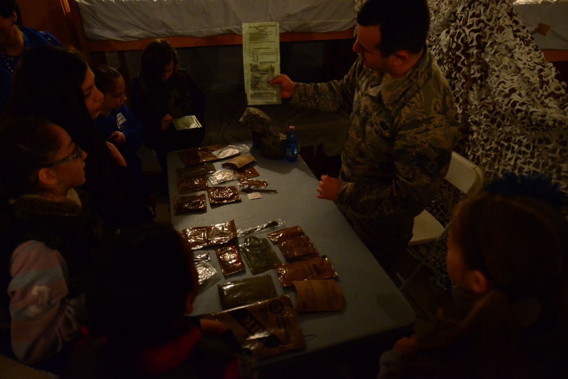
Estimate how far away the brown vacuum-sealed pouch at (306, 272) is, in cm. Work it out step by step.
Endpoints: (278, 277), (332, 267)
Actual size ~ 23.5 cm
Apparent size = sqrt((332 - 278)**2 + (277 - 267)**2) = 55 px
Focal length ~ 330 px
Distance from the camera = focal length * actual size / apparent size = 330 * 23.5 / 55 = 141.0 cm
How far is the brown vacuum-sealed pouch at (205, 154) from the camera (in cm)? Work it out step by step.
Endpoints: (178, 152), (226, 145)
Actual size ~ 33.3 cm
Apparent size = sqrt((226 - 178)**2 + (152 - 145)**2) = 49 px
Distance from the camera = focal length * actual size / apparent size = 330 * 33.3 / 49 = 224.3 cm
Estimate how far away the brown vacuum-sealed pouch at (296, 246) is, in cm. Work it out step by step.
Endpoints: (282, 254), (313, 244)
Actual size ~ 15.0 cm
Apparent size = sqrt((313 - 282)**2 + (254 - 244)**2) = 33 px
Distance from the camera = focal length * actual size / apparent size = 330 * 15.0 / 33 = 150.0 cm
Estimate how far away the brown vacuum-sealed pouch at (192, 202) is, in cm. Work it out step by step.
Endpoints: (173, 205), (206, 202)
Actual size ~ 17.8 cm
Apparent size = sqrt((206 - 173)**2 + (205 - 202)**2) = 33 px
Distance from the camera = focal length * actual size / apparent size = 330 * 17.8 / 33 = 178.0 cm
